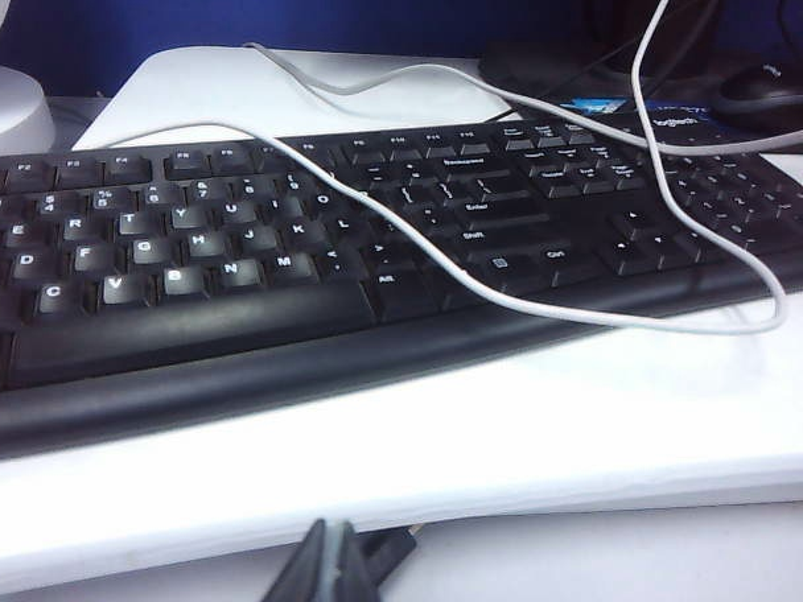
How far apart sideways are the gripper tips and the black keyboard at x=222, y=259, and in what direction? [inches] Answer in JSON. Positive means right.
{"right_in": -2.1}

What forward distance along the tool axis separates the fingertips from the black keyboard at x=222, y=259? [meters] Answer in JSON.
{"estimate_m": 0.129}

